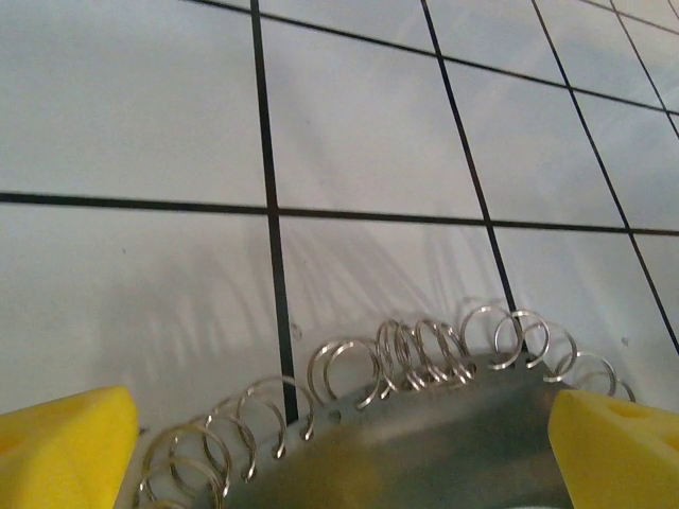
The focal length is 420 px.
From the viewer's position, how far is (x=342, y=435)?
128 mm

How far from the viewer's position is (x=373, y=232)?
0.541ft

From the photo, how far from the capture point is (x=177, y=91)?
0.514 ft

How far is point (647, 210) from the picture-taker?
24.4 cm

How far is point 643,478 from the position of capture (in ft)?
0.221

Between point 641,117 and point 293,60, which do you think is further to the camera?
point 641,117

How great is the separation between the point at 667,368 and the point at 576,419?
159mm

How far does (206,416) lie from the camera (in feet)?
0.388

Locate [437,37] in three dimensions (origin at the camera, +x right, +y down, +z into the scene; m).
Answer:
(0.056, -0.122, 0.232)

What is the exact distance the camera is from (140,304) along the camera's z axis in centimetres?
12.4

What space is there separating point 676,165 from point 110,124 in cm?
33.3

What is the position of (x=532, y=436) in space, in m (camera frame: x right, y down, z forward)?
(0.072, 0.066, 0.153)

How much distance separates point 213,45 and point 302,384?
13.9cm

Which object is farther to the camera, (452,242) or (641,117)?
(641,117)

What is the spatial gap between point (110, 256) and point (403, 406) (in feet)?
0.342

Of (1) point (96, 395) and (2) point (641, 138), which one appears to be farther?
(2) point (641, 138)

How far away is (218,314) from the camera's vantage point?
0.131 metres

